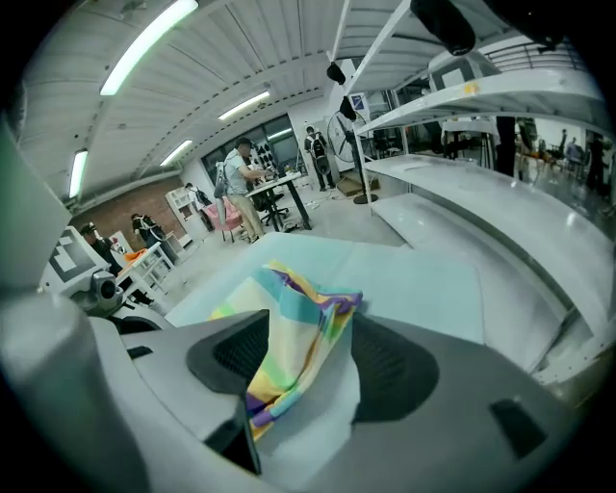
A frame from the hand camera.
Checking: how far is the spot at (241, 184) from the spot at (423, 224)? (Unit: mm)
2031 millimeters

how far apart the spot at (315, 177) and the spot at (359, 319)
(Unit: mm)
4596 millimeters

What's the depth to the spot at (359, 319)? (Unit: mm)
84 millimeters

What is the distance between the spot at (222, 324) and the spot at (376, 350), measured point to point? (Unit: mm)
81 millimeters

